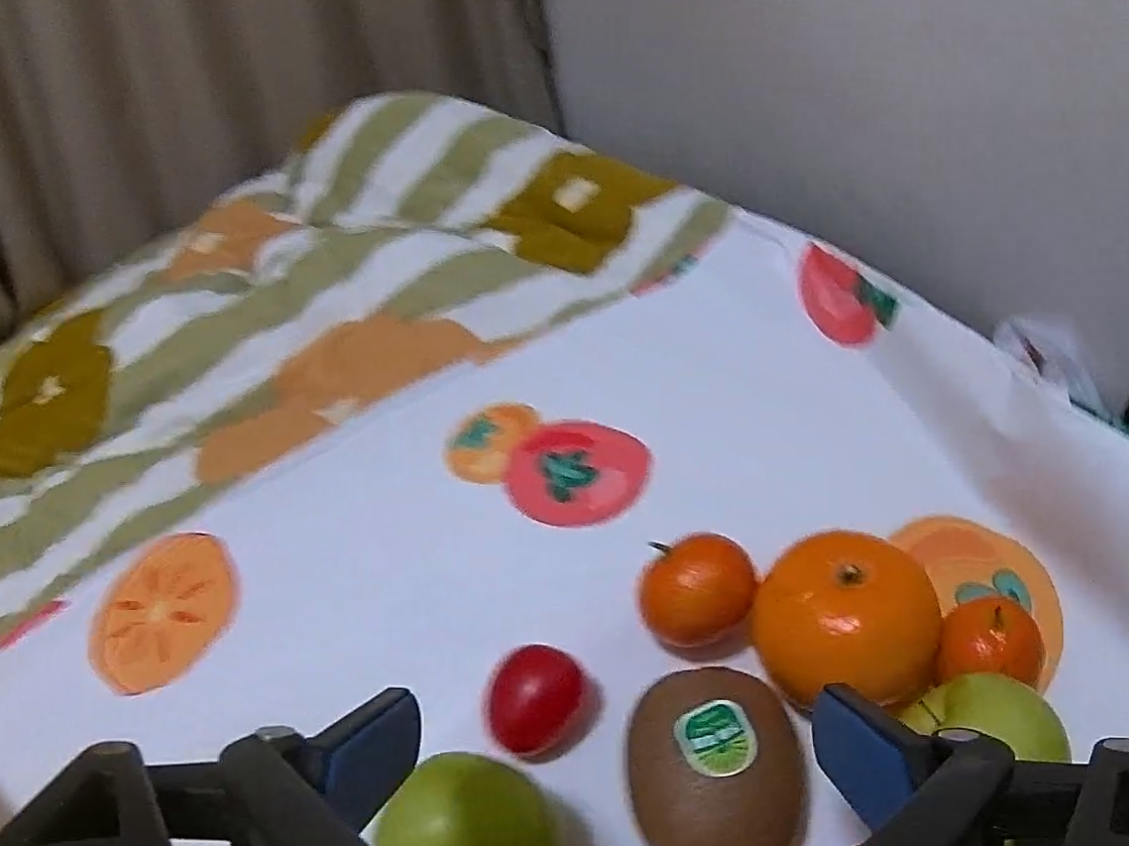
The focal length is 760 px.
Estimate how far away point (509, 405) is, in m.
0.34
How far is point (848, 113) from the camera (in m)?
0.76
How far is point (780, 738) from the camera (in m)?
0.19
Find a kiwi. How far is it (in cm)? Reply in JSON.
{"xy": [716, 782], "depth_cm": 18.3}
